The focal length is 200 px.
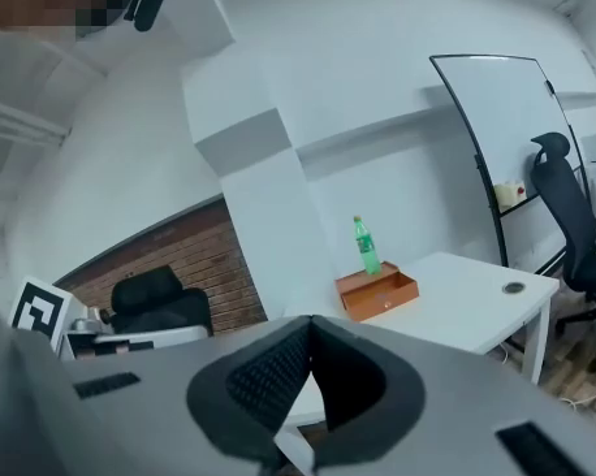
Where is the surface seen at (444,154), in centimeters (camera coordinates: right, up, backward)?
(88.9, 50.0, -94.7)

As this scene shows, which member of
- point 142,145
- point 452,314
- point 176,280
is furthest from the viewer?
point 142,145

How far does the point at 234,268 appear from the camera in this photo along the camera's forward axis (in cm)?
117.0

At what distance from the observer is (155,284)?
799mm

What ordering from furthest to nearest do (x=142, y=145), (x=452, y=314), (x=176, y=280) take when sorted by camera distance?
(x=142, y=145), (x=176, y=280), (x=452, y=314)

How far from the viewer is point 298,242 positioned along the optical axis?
911 millimetres

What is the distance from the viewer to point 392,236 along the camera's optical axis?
3.396 ft

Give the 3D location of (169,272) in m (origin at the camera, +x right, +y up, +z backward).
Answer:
(-0.609, -0.171, -0.851)

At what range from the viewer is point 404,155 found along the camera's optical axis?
0.982 meters

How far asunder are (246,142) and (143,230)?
0.914 meters

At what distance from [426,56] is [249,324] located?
203.1cm

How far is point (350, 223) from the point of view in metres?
1.054

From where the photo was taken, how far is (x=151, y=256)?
48.79 inches

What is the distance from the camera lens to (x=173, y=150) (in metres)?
1.016

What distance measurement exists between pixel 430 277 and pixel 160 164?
152.1 centimetres

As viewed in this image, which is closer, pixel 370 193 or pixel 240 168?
pixel 240 168

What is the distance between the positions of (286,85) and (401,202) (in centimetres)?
91.6

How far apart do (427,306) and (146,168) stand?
62.66 inches

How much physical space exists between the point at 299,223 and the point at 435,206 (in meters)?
0.808

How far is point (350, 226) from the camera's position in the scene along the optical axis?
1055 mm

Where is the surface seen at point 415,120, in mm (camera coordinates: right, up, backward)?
(700, 698, -933)

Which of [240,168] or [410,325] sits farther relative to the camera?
[240,168]

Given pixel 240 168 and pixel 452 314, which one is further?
pixel 240 168
